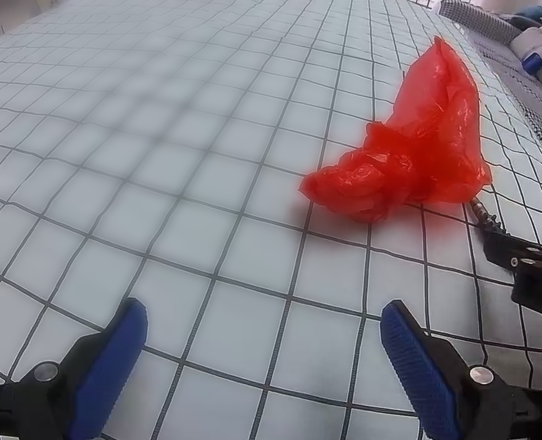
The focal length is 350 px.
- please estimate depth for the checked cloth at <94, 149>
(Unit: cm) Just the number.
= 22.6
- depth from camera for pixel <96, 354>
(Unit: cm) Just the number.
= 8.0
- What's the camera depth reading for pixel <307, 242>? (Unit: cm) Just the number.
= 19.7
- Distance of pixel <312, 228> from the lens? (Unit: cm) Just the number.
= 20.4
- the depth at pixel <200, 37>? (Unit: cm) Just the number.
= 37.4
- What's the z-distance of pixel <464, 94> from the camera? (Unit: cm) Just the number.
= 18.1
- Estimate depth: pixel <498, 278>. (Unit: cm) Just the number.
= 19.6
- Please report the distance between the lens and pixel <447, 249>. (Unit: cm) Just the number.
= 20.7
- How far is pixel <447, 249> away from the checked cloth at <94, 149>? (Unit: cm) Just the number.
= 25.6
